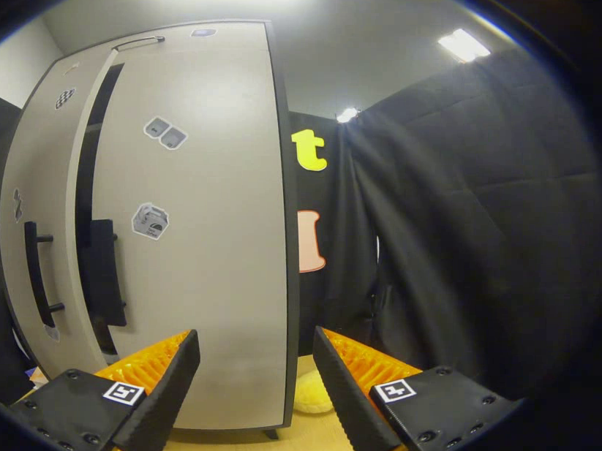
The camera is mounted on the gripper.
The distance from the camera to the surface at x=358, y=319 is 103.0 centimeters.
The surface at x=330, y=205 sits 112.9 centimeters from the camera.
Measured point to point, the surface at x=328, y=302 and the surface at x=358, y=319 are 18.7 centimeters apart.
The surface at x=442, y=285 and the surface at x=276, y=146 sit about 81.1 centimeters from each other.
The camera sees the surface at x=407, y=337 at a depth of 82.2 centimeters.
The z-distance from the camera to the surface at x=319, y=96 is 117.2 centimeters.
